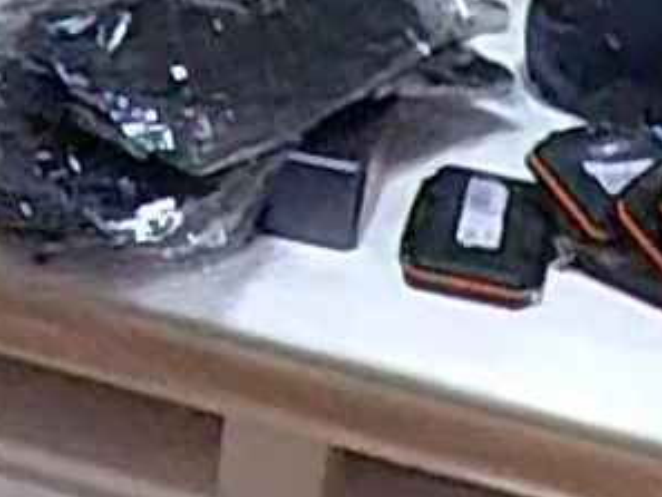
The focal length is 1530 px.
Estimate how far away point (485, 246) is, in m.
0.825
